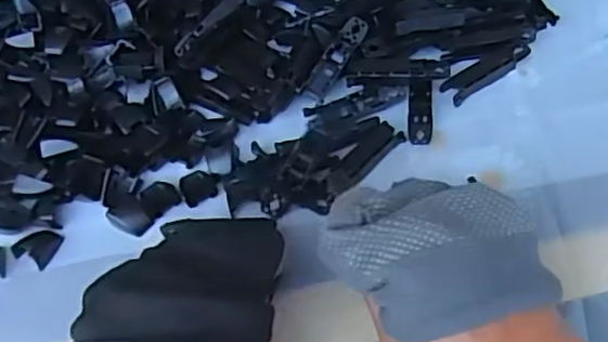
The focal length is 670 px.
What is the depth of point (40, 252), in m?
0.370
